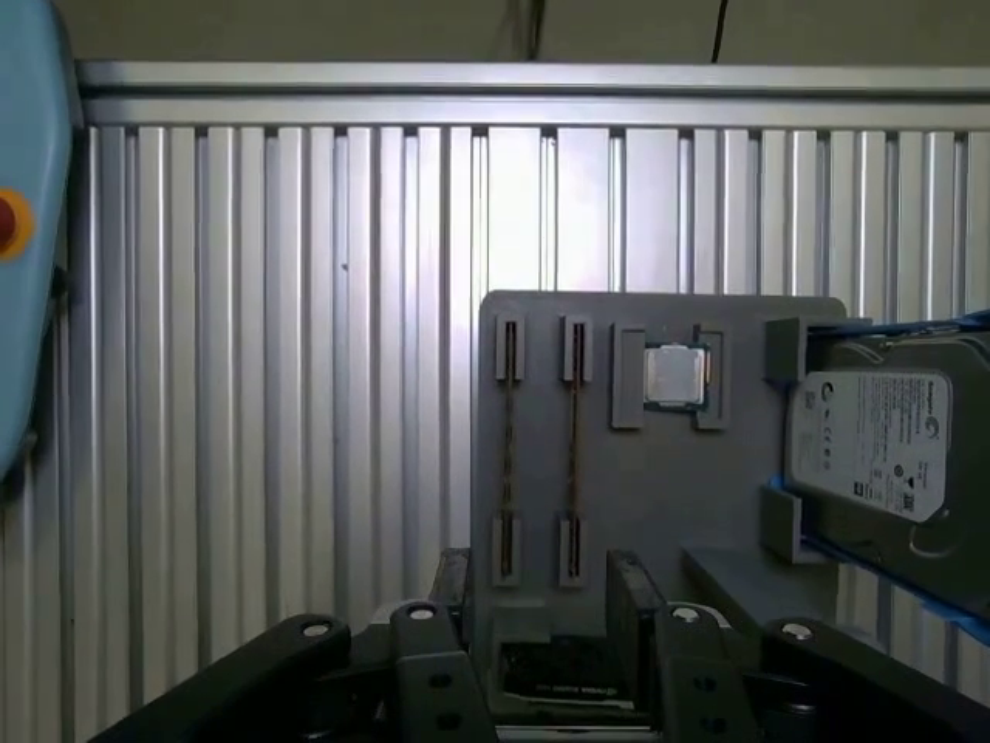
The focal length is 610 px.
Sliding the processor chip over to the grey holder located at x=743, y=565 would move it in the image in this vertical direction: down.
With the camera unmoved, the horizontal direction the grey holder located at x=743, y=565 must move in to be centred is left.
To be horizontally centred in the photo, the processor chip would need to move left.
